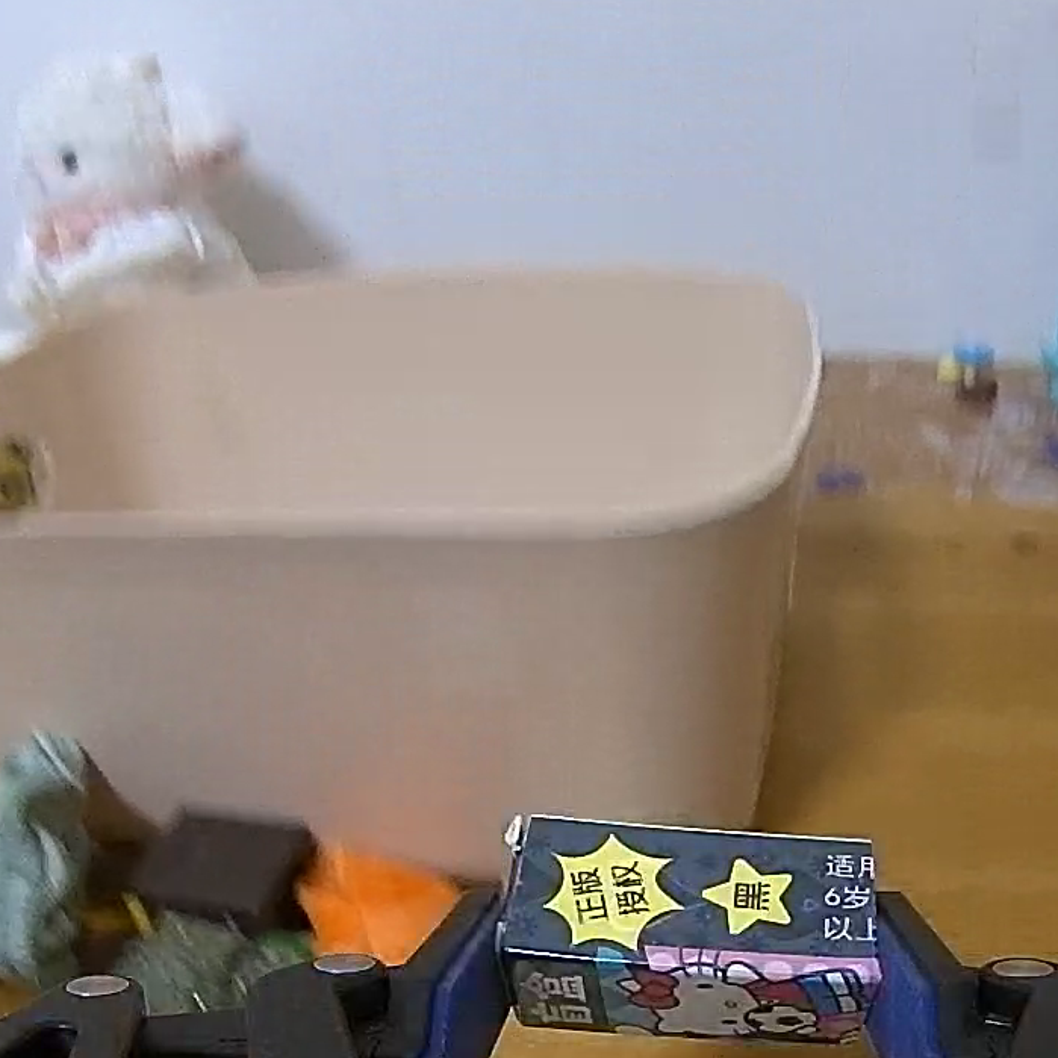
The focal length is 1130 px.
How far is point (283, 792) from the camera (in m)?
0.28
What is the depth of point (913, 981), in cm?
11.2
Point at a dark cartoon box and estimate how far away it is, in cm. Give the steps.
Pixel: (686, 934)
Opposite edges: (684, 1038), (700, 829)
Span in pixels = sqrt((700 - 684)^2 + (1038 - 829)^2) = 210 px
Physical span ≈ 2.6 cm
Distance = focal length * physical span / span in pixels = 1130 * 2.6 / 210 = 14.0 cm
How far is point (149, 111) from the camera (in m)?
0.52
